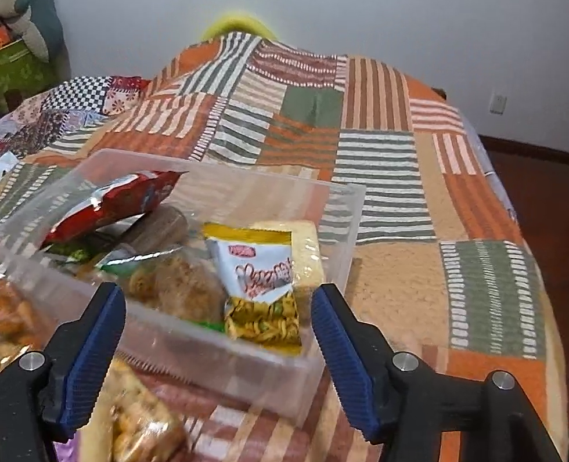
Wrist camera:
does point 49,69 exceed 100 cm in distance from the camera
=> Yes.
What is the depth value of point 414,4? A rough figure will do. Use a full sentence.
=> In camera coordinates, point 414,4 has a depth of 121 cm.
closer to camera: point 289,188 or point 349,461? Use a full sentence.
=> In the comparison between point 289,188 and point 349,461, the closer to the camera is point 349,461.
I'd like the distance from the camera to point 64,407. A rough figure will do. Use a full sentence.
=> Looking through the camera, point 64,407 is about 6 cm away.
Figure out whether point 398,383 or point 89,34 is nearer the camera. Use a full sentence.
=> Of point 398,383 and point 89,34, the one nearer the lens is point 398,383.
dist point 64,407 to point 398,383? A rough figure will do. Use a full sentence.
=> The distance from point 64,407 to point 398,383 is 7 cm.
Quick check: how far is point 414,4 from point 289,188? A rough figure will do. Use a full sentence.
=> The direct distance between point 414,4 and point 289,188 works out to 140 cm.
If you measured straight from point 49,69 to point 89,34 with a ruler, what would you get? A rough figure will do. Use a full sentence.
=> The segment joining point 49,69 and point 89,34 has a length of 27 cm.
